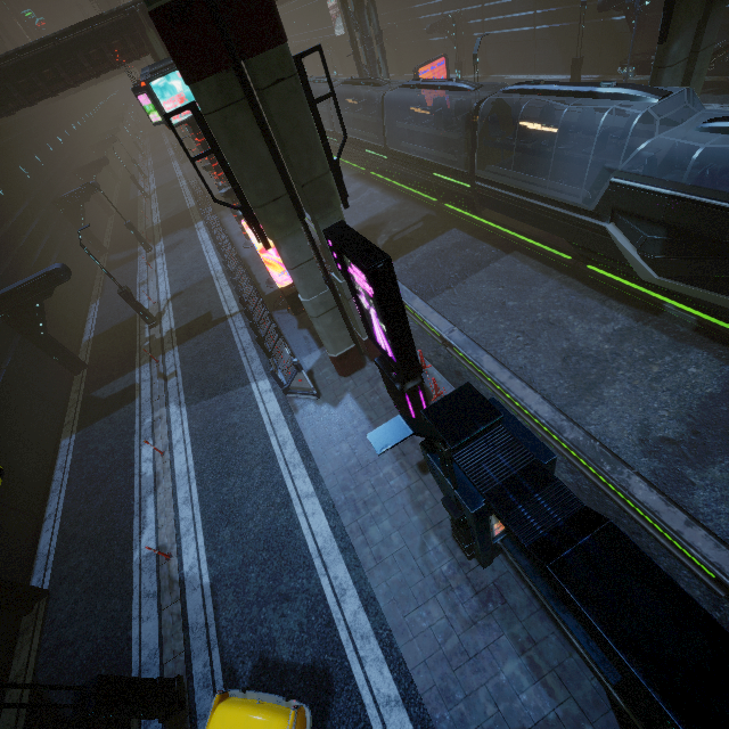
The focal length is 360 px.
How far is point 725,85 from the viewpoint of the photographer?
1989 centimetres

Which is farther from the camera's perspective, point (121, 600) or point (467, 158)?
point (467, 158)

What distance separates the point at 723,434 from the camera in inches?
379

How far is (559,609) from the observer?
22.2 feet

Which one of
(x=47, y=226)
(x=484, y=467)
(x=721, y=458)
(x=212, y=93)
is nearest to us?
(x=484, y=467)

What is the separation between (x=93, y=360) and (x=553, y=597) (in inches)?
901

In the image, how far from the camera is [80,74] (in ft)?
67.3

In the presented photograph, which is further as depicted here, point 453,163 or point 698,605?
point 453,163

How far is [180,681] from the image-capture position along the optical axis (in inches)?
328

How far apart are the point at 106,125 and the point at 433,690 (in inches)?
3841

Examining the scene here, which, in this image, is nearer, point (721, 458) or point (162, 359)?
point (721, 458)

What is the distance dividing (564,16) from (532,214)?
2347 centimetres

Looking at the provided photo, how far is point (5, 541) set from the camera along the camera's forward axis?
11.7 m

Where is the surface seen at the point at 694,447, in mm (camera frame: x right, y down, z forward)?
(8715, 2182, 9633)

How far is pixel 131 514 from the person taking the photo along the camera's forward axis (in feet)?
39.8

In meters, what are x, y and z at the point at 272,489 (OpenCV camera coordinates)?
(-2.82, 3.84, 11.21)

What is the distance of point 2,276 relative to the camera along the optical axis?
18359mm

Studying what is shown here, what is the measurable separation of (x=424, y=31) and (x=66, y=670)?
5441cm

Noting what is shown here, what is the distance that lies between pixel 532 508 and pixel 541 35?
124 feet

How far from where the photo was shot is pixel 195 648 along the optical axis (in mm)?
8875

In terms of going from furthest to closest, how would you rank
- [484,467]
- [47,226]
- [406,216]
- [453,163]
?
[47,226] → [406,216] → [453,163] → [484,467]

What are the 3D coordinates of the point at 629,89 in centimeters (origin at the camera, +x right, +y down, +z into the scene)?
(767, -797, 1055)

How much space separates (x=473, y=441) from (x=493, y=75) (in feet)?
133
